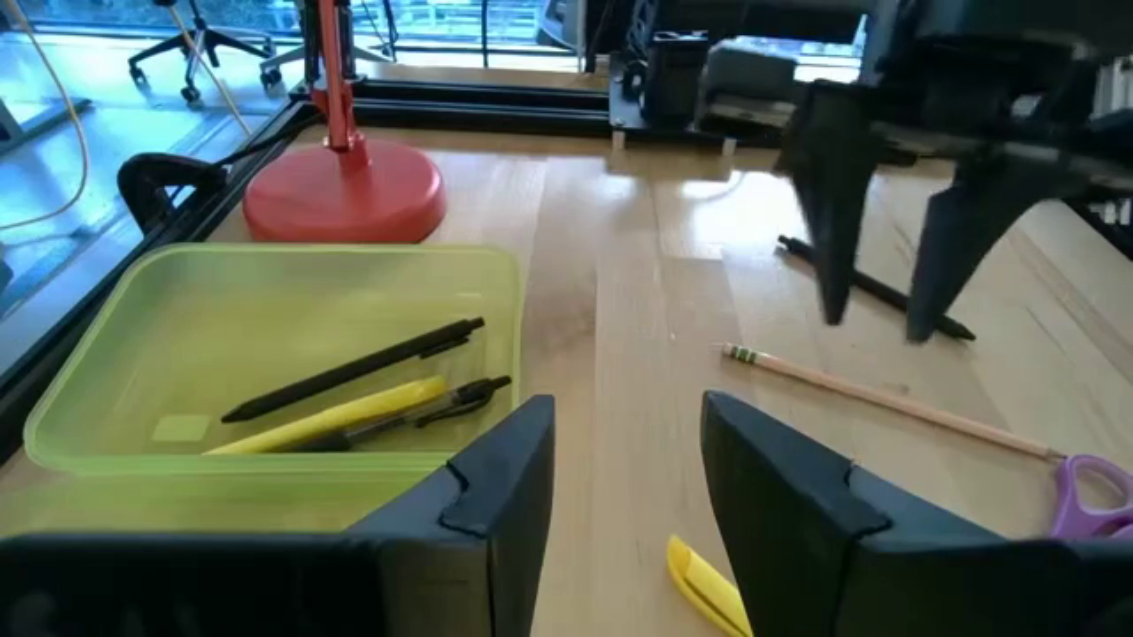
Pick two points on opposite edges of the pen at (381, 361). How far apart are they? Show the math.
True size ≈ 14.7 cm
Edge pixels: (224, 421), (484, 323)
Size in the image = √((484 - 224)² + (421 - 323)²) = 278 px
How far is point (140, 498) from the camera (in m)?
0.26
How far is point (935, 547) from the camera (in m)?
0.05
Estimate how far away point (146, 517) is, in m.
0.26
